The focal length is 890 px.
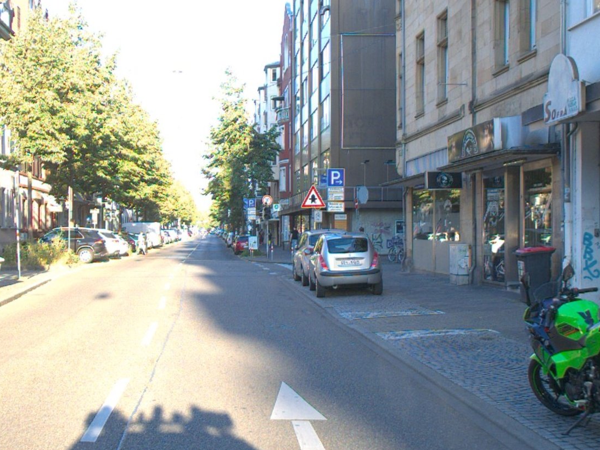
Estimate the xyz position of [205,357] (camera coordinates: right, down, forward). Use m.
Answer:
(-1.22, 1.63, 11.37)

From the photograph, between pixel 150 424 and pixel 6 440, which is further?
pixel 150 424

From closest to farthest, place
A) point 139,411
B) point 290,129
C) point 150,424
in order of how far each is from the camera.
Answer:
point 150,424 → point 139,411 → point 290,129

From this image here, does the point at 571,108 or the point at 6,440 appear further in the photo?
the point at 571,108

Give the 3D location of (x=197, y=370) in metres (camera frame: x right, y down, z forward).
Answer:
(-1.19, 1.60, 10.18)

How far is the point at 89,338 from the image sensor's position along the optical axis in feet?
42.7

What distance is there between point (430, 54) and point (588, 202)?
12.6 m

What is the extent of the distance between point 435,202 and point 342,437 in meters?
21.9

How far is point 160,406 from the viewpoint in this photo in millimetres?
8045

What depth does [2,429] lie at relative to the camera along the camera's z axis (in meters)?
6.85

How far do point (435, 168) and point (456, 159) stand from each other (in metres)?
5.74

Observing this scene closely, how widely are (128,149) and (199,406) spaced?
5973 cm

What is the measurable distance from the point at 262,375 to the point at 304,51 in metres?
62.4

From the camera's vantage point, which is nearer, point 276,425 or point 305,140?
point 276,425

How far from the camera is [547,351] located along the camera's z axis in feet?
24.4

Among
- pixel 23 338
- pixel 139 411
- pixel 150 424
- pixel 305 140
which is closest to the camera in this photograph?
pixel 150 424

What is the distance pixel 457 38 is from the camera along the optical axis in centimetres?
2583

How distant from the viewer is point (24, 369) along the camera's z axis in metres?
9.97

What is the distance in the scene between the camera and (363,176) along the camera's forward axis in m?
52.5

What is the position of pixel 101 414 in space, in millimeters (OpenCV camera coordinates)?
(-1727, 1568, 7582)

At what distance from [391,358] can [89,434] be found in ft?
18.6

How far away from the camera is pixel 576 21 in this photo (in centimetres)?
1725

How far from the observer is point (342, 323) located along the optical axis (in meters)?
16.4
